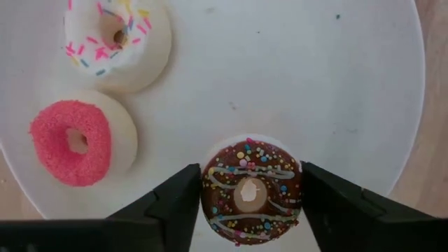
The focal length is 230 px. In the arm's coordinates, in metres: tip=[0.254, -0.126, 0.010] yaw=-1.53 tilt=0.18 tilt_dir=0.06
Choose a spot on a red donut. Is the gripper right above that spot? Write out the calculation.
Red donut: at (73, 142)
Where the gripper would land: (247, 167)
Offset right in the image ≈ -0.088 m
Offset up in the image ≈ 0.012 m
Image right, in the arm's axes = (cos(yaw), sin(yaw)) = (cos(-1.53), sin(-1.53)) = (0.041, -0.999)
Image up, in the arm's axes = (-sin(yaw), cos(yaw)) = (0.999, 0.041)
Move = offset right × image right + offset up × image up = -0.088 × (0.041, -0.999) + 0.012 × (0.999, 0.041) = (0.008, 0.088) m
Target = tip + move = (0.254, -0.126) + (0.008, 0.088) = (0.262, -0.038) m
Distance to move = √(0.008² + 0.088²) = 0.088 m
Lined up (within 0.02 m)? 0.088 ≥ 0.02, so no
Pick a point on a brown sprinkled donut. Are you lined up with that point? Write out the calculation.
Brown sprinkled donut: at (249, 194)
Where the gripper would land: (247, 167)
Offset right in the image ≈ 0.000 m
Offset up in the image ≈ -0.005 m
Image right, in the arm's axes = (cos(yaw), sin(yaw)) = (cos(-1.53), sin(-1.53)) = (0.041, -0.999)
Image up, in the arm's axes = (-sin(yaw), cos(yaw)) = (0.999, 0.041)
Move = offset right × image right + offset up × image up = 0.000 × (0.041, -0.999) + (-0.005) × (0.999, 0.041) = (-0.005, 0.000) m
Target = tip + move = (0.254, -0.126) + (-0.005, 0.000) = (0.249, -0.126) m
Distance to move = √((-0.005)² + 0.000²) = 0.005 m
Lined up (within 0.02 m)? 0.005 < 0.02, so yes
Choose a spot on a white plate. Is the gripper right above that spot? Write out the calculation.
White plate: at (336, 83)
Where the gripper would land: (247, 167)
Offset right in the image ≈ 0.042 m
Offset up in the image ≈ 0.040 m
Image right, in the arm's axes = (cos(yaw), sin(yaw)) = (cos(-1.53), sin(-1.53)) = (0.041, -0.999)
Image up, in the arm's axes = (-sin(yaw), cos(yaw)) = (0.999, 0.041)
Move = offset right × image right + offset up × image up = 0.042 × (0.041, -0.999) + 0.040 × (0.999, 0.041) = (0.042, -0.040) m
Target = tip + move = (0.254, -0.126) + (0.042, -0.040) = (0.296, -0.166) m
Distance to move = √(0.042² + (-0.040)²) = 0.058 m
Lined up (within 0.02 m)? 0.058 ≥ 0.02, so no
